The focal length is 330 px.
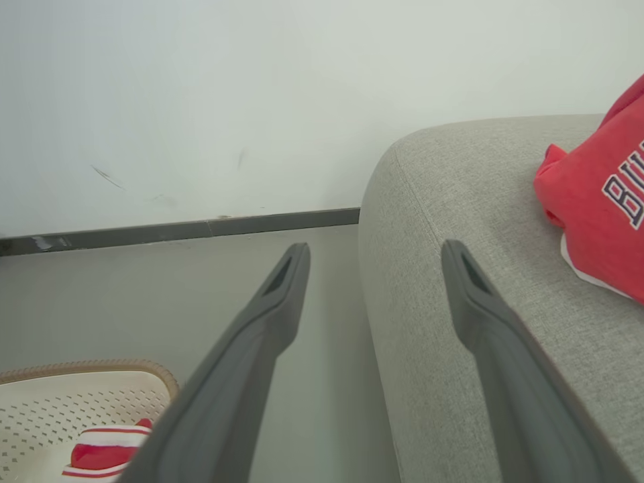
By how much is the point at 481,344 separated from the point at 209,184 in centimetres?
71.0

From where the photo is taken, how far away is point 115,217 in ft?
2.494

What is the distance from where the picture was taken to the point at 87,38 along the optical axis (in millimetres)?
534

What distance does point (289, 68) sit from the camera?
0.572m

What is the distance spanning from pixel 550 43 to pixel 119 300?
36.43 inches

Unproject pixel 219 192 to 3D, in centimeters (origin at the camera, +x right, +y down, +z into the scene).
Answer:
(-21.6, -10.3, 73.4)

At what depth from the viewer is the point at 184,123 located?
0.631m

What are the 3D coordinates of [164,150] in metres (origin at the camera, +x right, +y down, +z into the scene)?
(-0.296, -0.172, 0.664)

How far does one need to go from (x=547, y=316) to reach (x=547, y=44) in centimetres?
60.6

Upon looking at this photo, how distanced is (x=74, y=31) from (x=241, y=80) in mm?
249

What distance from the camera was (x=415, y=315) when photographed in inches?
10.11

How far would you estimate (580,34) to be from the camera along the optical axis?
538mm

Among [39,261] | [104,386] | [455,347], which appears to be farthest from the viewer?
[39,261]

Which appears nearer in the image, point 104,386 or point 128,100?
point 104,386

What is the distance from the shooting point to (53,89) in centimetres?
58.2

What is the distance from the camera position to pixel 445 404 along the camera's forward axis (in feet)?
0.678

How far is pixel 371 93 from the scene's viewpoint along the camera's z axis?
604 mm

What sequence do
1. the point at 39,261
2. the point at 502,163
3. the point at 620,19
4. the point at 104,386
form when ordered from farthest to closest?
the point at 39,261 > the point at 620,19 > the point at 104,386 > the point at 502,163

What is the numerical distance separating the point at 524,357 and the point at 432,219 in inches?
8.50

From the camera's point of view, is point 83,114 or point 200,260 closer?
point 83,114

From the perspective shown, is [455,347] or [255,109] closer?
[455,347]

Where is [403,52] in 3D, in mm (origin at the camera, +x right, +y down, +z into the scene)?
(139, -323, 558)
